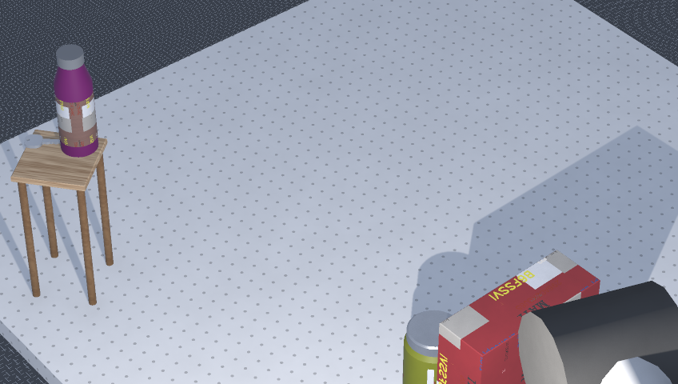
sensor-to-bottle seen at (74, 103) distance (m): 2.23
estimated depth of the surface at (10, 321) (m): 2.35
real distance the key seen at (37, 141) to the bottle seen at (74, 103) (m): 0.09
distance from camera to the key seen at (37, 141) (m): 2.30
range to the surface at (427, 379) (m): 2.14
